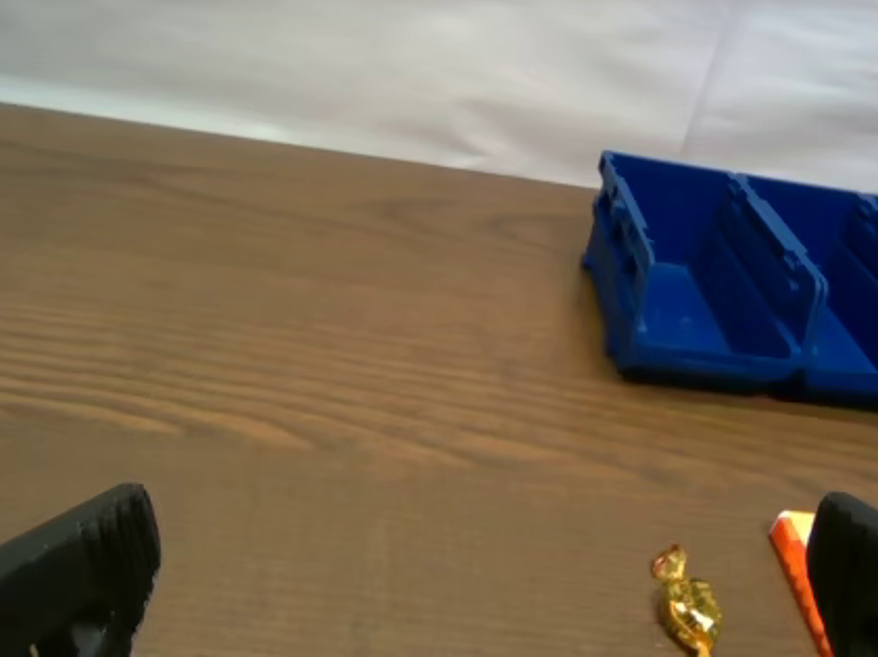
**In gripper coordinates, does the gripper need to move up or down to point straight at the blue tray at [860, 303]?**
down

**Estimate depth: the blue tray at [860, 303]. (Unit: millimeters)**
451

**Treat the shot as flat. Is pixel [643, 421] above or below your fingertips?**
above

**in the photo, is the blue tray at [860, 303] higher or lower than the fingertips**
higher

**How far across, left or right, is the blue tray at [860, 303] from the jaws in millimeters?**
right by 240

